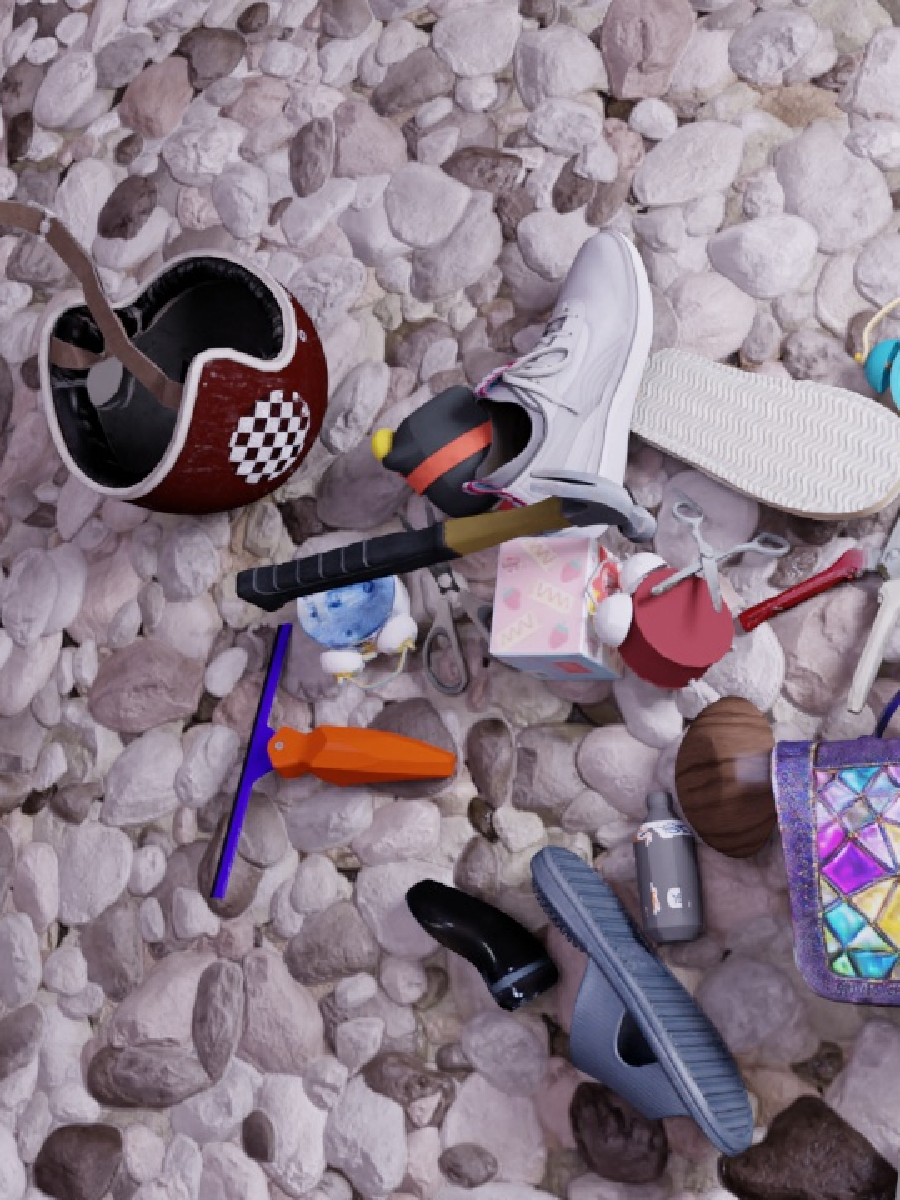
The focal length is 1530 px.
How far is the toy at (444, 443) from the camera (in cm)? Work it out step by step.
Opposite edges: (422, 404), (488, 511)
Actual size across the line of sight ≈ 10.5 cm
Apparent size = √((488 - 422)² + (511 - 404)²) = 126 px
Depth = focal length × actual size / apparent size = 1530 × 10.5 / 126 = 127.5 cm
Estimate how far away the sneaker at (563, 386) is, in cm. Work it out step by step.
Opposite edges: (622, 233), (624, 535)
Actual size across the line of sight ≈ 24.2 cm
Apparent size = √((624 - 622)² + (535 - 233)²) = 302 px
Depth = focal length × actual size / apparent size = 1530 × 24.2 / 302 = 122.6 cm
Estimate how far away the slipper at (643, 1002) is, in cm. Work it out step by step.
Opposite edges: (530, 866), (742, 1152)
Actual size across the line of sight ≈ 25.8 cm
Apparent size = √((742 - 530)² + (1152 - 866)²) = 356 px
Depth = focal length × actual size / apparent size = 1530 × 25.8 / 356 = 110.9 cm
